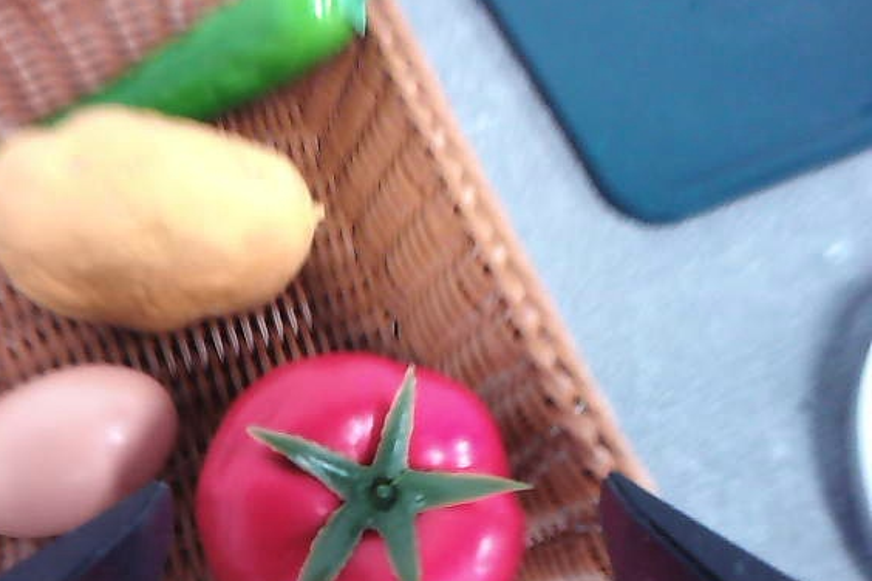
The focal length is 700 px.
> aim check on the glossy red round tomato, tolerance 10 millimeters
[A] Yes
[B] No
B
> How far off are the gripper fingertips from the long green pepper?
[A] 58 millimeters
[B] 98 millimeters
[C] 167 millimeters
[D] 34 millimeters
C
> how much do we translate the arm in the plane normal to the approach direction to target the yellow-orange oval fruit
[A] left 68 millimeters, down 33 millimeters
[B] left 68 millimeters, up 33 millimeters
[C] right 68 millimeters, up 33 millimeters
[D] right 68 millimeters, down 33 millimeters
B
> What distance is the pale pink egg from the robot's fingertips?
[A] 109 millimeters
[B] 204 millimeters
A
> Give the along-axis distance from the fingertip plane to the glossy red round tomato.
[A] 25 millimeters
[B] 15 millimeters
A
